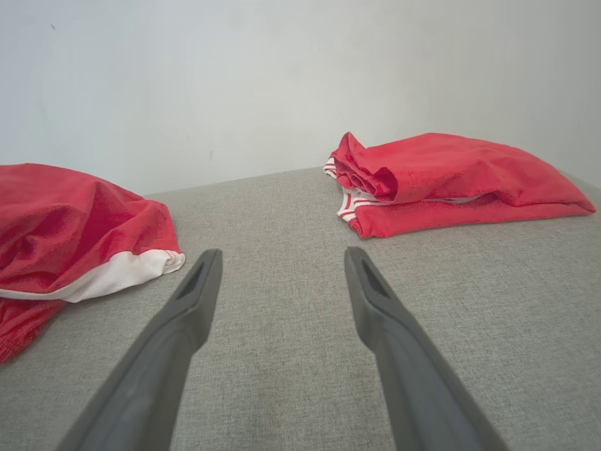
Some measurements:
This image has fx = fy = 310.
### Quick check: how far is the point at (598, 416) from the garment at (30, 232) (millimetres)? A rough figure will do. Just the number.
351

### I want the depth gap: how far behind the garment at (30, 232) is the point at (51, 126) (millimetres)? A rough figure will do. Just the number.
345

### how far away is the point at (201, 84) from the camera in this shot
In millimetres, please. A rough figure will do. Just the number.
545

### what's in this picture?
two pieces of red fabric with white trim lie on a grey textured surface in front of a pale wall, with two gripper fingers in the foreground.

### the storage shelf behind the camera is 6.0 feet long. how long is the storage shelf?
the storage shelf is 6.0 feet long.

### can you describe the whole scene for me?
a gripper with two dark grey fingers is reaching over a grey, fabric-like surface with a plain pale wall behind it. a crumpled red cloth with a white edge is partly in view on the left, and a more neatly folded red one with striped white trim sits on the right. the space between them is empty.

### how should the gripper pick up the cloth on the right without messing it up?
pinch all the layers together, lift slowly

